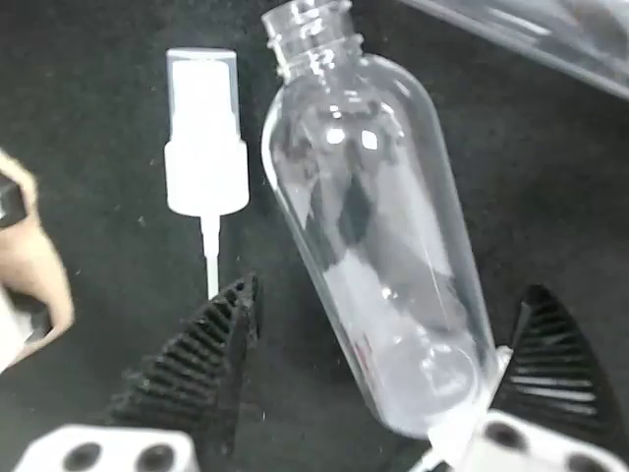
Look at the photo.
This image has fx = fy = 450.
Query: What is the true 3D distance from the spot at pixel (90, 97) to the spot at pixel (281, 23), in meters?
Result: 0.065 meters
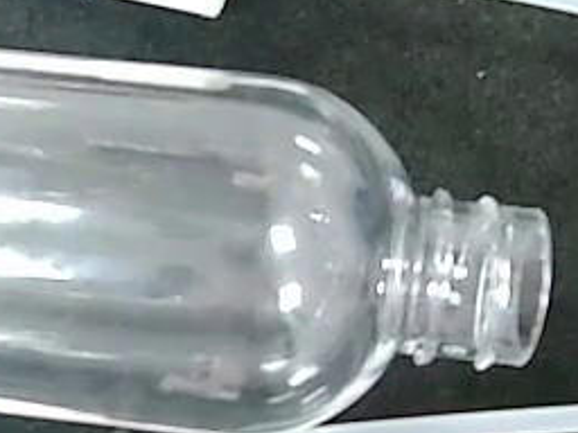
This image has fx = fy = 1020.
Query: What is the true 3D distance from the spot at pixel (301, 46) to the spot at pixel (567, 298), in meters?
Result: 0.056 meters
